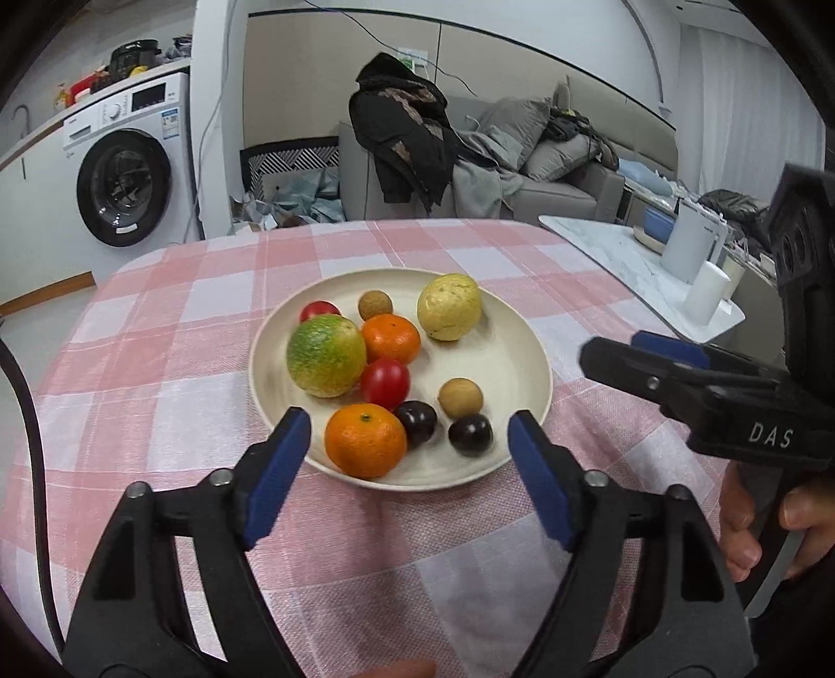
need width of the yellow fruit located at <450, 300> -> Around 46 millimetres.
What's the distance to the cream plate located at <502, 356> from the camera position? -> Around 235 millimetres.
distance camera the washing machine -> Around 839 millimetres.
